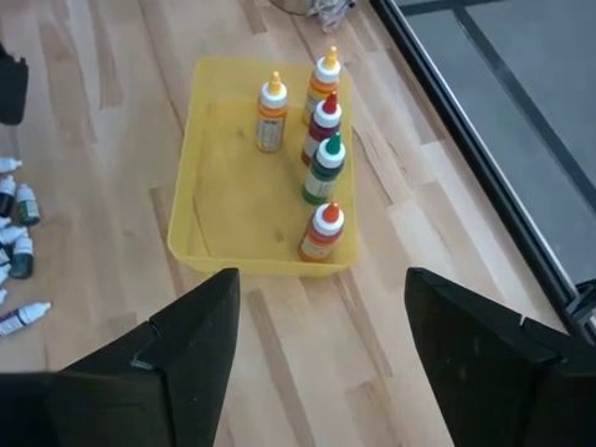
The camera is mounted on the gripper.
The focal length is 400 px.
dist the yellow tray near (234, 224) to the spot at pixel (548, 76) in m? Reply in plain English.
That's roughly 1.983 m.
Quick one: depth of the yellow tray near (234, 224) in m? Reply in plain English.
The depth is 0.466 m.
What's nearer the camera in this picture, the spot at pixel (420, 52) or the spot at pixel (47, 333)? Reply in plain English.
The spot at pixel (47, 333), I think.
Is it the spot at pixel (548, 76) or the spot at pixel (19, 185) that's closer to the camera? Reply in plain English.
It looks like the spot at pixel (19, 185) is nearer.
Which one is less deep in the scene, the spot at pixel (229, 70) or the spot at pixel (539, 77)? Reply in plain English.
The closer one is the spot at pixel (229, 70).
